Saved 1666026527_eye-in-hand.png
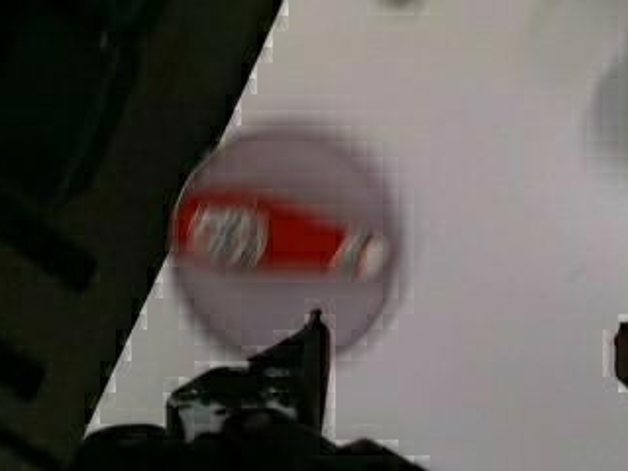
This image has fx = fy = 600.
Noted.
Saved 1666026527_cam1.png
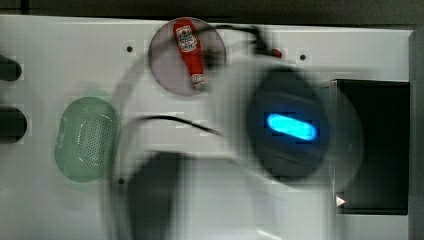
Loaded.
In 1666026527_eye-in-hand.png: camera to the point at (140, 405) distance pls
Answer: 56.2 cm
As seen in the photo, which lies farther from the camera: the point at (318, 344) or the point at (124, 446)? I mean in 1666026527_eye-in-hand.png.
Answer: the point at (318, 344)
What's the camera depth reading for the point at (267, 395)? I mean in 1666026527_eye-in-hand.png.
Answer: 11.3 cm
